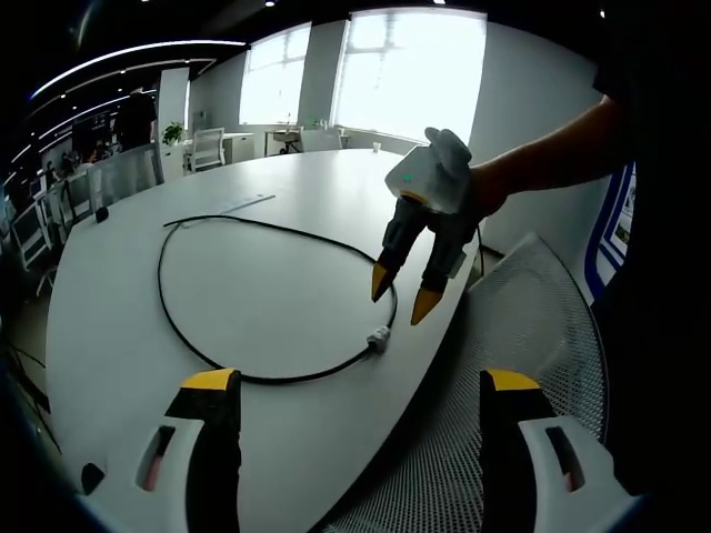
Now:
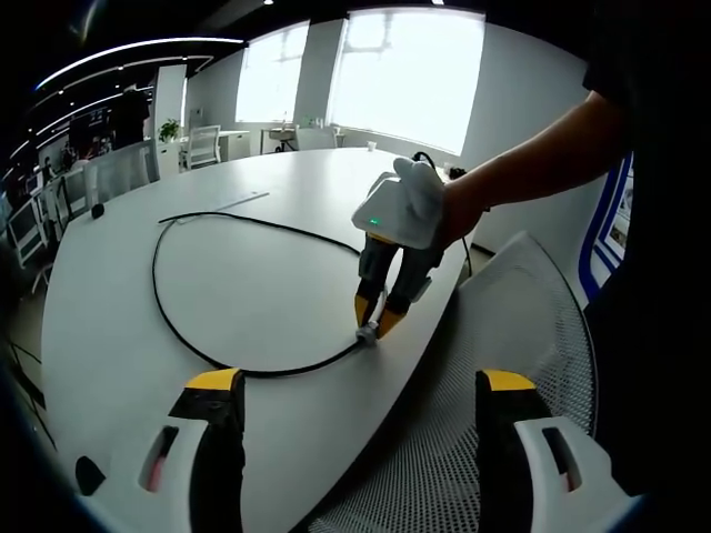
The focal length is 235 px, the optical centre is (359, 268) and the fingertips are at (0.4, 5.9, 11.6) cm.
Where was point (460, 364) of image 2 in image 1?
[470, 370]
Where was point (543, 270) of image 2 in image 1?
[552, 270]
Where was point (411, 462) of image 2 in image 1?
[422, 466]
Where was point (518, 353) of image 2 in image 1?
[527, 357]
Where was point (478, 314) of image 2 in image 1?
[488, 317]
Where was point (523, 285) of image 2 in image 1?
[532, 287]
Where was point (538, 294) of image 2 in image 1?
[546, 296]
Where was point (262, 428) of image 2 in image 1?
[268, 435]
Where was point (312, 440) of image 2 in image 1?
[320, 447]
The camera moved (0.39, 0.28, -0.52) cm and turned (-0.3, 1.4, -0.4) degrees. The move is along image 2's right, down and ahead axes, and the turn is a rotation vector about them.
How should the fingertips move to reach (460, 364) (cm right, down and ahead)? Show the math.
In image 1: (470, 370)
Lens distortion: too large to triangulate
Estimated depth ≈ 25.2 cm
Right of the camera ≈ 12.4 cm
Down from the camera ≈ 11.7 cm
Offset = (right, down, depth) - fingertips = (12.4, 11.7, 25.2) - (0.4, 5.9, 11.6) = (12.0, 5.8, 13.6) cm
Between the fingers? no
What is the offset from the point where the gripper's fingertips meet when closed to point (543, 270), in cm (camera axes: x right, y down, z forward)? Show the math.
In image 1: (552, 270)
Lens distortion: too large to triangulate
Estimated depth ≈ 22.9 cm
Right of the camera ≈ 23.2 cm
Down from the camera ≈ 0.2 cm
Offset = (right, down, depth) - fingertips = (23.2, 0.2, 22.9) - (0.4, 5.9, 11.6) = (22.8, -5.7, 11.3) cm
Between the fingers? no
